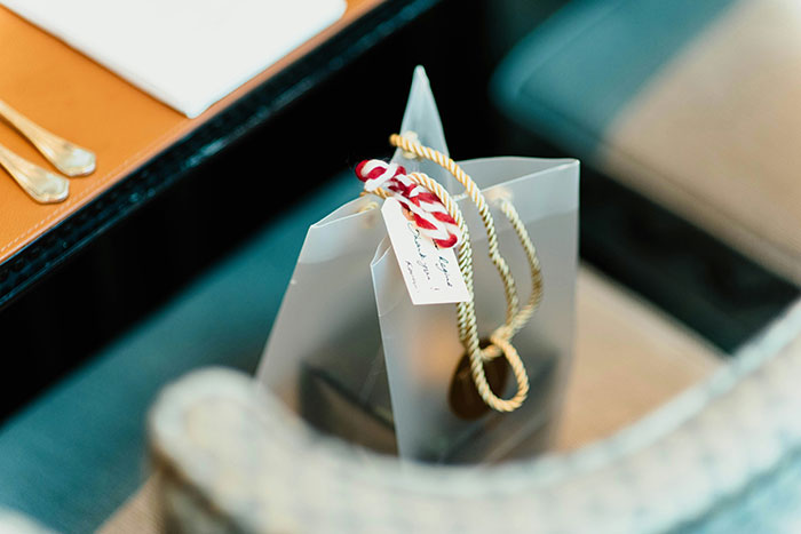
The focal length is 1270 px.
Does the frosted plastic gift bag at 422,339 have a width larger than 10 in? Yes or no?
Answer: No
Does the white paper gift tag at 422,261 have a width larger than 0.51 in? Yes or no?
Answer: Yes
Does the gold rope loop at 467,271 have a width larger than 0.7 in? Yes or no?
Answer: Yes
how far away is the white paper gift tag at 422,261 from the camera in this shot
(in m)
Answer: About 0.569 m
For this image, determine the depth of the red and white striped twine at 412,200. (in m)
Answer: About 0.572 m
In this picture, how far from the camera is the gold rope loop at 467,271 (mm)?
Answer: About 587 mm
